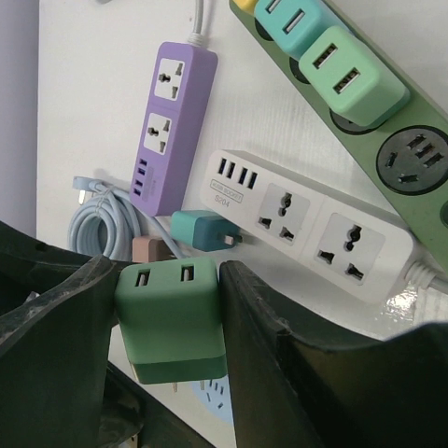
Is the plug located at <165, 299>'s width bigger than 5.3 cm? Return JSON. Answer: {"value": false}
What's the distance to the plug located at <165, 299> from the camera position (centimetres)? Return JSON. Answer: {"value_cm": 12.7}
